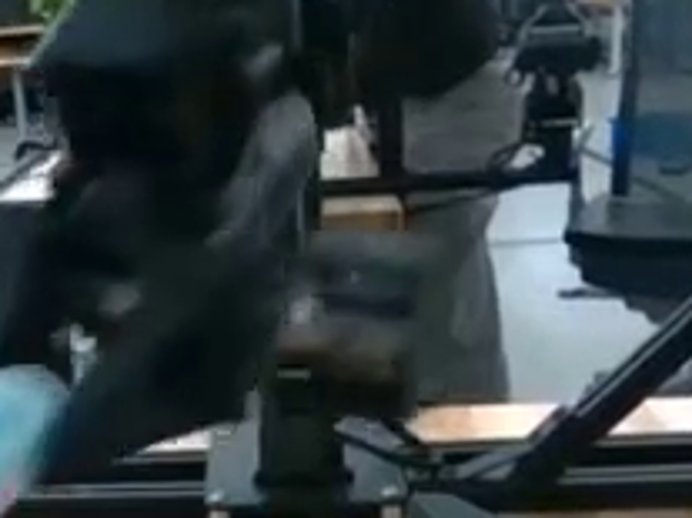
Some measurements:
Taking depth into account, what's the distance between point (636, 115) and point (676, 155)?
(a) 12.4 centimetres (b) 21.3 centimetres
(a)
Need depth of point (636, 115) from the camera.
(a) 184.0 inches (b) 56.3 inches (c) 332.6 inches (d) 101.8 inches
(d)
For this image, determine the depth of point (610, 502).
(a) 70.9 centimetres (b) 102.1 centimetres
(a)
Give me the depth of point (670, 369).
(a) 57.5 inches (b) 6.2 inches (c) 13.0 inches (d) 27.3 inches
(d)
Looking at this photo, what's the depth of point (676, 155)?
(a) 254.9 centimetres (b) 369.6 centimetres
(a)
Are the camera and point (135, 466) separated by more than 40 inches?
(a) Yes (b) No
(b)
